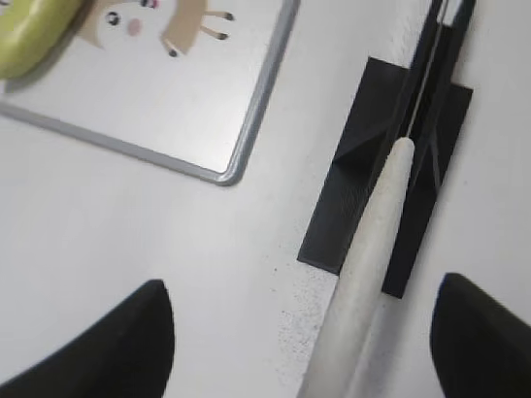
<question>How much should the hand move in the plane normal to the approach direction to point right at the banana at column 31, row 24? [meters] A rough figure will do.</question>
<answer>left 0.19 m and up 0.06 m</answer>
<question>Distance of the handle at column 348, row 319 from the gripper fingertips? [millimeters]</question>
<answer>77 mm</answer>
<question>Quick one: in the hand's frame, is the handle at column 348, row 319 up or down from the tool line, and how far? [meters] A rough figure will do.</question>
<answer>down 0.05 m</answer>
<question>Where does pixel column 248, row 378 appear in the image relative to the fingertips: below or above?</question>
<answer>below</answer>
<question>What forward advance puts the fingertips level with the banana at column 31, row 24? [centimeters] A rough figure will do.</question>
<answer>27 cm</answer>
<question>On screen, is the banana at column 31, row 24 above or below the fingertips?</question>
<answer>above</answer>
